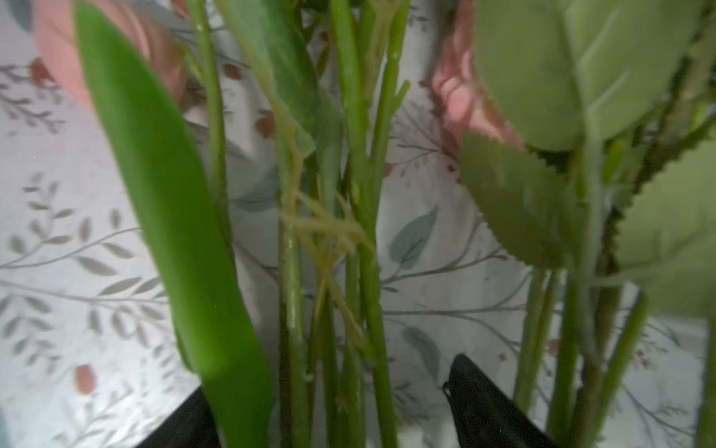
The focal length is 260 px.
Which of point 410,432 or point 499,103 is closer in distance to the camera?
point 499,103

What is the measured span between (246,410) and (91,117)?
0.11m

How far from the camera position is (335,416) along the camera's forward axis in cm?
8.7

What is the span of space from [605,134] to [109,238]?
151 mm

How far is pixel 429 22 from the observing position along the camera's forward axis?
12.8cm

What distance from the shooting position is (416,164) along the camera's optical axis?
0.393 feet

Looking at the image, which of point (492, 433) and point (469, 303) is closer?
point (492, 433)

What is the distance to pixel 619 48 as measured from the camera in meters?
0.06

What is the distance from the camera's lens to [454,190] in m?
0.12

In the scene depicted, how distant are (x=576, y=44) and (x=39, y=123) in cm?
16.6

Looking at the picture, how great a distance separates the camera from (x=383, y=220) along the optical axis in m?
0.11

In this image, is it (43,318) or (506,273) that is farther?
(506,273)

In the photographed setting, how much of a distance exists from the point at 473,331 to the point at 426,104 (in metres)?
0.10

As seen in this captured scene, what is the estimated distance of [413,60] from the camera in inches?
4.89

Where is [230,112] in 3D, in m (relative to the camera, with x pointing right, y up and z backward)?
(-0.051, 0.042, -0.103)

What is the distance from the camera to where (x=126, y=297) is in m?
0.09

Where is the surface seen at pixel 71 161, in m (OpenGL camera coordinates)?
(-0.102, 0.021, -0.089)

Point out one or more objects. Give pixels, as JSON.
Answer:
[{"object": "stems", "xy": [365, 234]}, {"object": "leaves", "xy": [515, 202]}]
